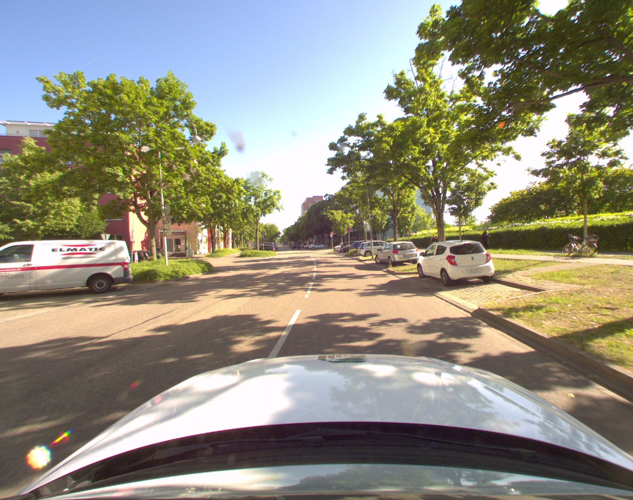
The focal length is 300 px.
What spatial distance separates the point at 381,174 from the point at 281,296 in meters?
8.02

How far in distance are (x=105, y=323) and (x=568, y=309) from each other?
9.51 meters

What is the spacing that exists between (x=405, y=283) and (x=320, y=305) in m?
4.83

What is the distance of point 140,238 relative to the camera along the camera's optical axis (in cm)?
4284

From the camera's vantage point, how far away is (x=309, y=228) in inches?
3150

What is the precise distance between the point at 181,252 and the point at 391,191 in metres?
34.8

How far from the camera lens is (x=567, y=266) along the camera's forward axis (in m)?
9.88

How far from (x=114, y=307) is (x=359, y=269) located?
38.3ft

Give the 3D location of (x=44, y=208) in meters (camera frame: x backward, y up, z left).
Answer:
(-22.56, 2.96, 19.15)

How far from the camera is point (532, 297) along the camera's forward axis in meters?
6.52

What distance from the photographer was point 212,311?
7.47 m

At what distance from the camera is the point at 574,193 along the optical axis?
41.6 ft

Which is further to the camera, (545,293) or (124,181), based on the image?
(124,181)

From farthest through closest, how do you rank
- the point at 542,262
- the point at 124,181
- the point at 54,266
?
the point at 124,181
the point at 542,262
the point at 54,266

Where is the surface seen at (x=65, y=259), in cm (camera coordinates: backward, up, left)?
(-1110, -31, 869)

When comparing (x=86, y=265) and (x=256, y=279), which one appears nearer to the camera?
(x=86, y=265)

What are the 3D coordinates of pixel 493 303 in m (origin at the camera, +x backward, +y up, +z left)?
(-6.18, -1.14, -3.85)

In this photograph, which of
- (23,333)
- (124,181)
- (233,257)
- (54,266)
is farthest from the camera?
(233,257)

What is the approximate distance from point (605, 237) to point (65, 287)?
80.9ft

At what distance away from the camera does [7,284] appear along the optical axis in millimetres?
10368

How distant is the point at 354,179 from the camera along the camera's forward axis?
25.3 meters

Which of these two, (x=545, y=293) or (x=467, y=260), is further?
(x=467, y=260)

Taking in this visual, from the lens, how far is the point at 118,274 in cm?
1185
